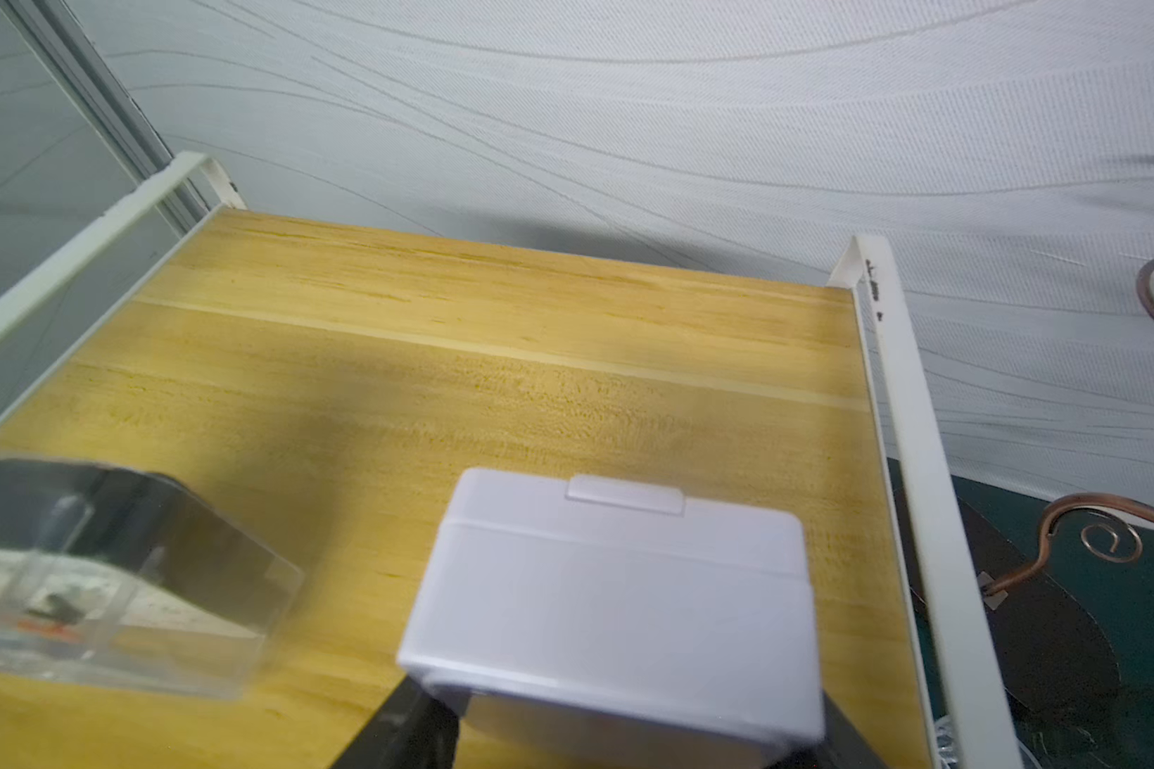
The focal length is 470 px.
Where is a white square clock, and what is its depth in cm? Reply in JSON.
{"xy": [613, 606], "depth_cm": 7.2}
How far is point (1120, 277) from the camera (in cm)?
33.2
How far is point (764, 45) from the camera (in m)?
0.29
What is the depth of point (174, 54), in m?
0.42
